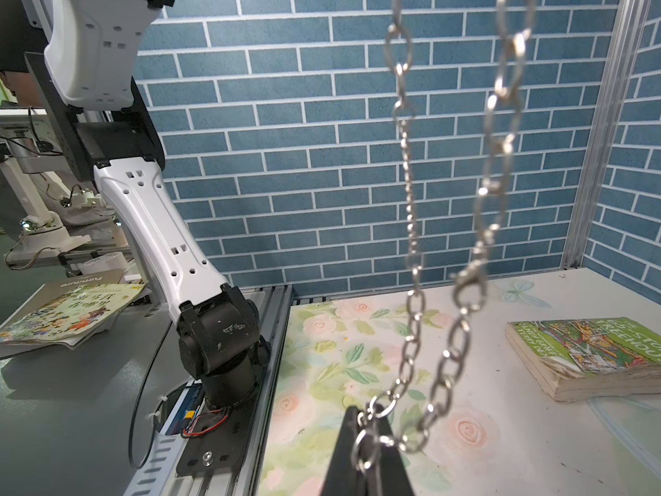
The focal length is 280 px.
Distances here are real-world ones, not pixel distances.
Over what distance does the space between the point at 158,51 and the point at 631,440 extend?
2.813 ft

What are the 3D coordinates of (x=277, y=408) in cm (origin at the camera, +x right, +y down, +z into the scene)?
(-6.9, 20.4, 38.2)

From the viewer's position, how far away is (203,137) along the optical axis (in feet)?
1.865

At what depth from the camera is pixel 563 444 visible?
0.936 ft

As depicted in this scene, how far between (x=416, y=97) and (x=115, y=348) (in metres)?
0.716

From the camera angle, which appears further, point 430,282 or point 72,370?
point 430,282

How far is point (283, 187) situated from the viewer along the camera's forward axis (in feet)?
1.967

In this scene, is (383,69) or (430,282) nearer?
(383,69)

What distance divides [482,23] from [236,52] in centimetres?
45.4

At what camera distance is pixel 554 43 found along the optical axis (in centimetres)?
51.6

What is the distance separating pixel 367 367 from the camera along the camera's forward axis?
1.389 feet

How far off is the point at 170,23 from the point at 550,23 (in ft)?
2.259

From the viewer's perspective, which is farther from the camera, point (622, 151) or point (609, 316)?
point (622, 151)

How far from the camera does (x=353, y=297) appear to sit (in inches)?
25.91

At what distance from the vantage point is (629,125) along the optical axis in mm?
518

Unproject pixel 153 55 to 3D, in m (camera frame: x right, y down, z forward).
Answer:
(-0.300, -0.308, 0.524)

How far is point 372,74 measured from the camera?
0.532 m
